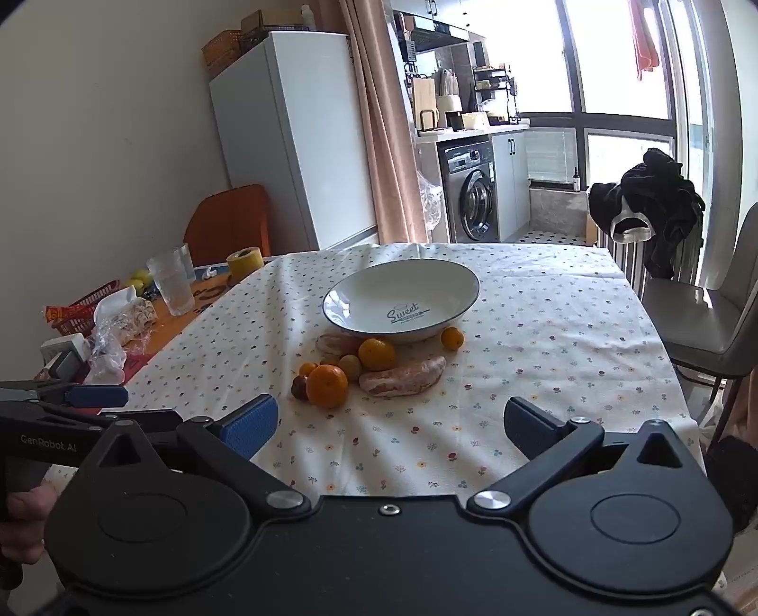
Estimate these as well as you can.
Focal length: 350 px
Does a rightward nudge carry the yellow tape roll away from the centre or toward the centre of the image?
[A] away from the centre
[B] toward the centre
[B] toward the centre
Should a centred tool travel towards or away from the right side of the frame to grab the yellow tape roll?
[A] towards
[B] away from
[B] away from
Would the yellow tape roll take up more of the picture if it were relocated to the small orange at (x=327, y=381)'s position?
[A] no
[B] yes
[B] yes
Would a stick that only spans the distance from the camera to the small orange at (x=327, y=381) be long enough to touch the yellow tape roll from the camera?
[A] yes
[B] no
[B] no
